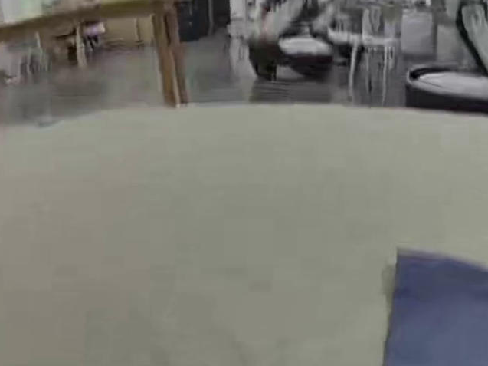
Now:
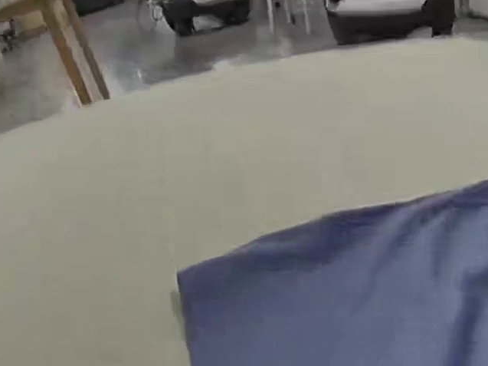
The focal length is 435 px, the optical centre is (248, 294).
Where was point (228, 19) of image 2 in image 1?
[310, 74]
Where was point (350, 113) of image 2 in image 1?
[436, 153]
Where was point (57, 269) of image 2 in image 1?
[177, 205]
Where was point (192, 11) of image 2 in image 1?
[277, 58]
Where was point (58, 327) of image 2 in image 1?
[181, 241]
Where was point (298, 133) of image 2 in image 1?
[393, 157]
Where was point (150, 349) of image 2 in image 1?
[272, 268]
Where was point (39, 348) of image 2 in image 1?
[161, 253]
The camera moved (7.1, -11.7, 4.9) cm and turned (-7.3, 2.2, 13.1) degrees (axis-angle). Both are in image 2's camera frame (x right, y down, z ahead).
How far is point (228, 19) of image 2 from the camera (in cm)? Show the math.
Match in image 1: (310, 74)
Lens distortion: too large to triangulate
Depth by eye ~ 303.7 cm
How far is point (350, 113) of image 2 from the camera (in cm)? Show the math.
Match in image 1: (436, 153)
Lens distortion: too large to triangulate
Depth by eye ~ 57.4 cm
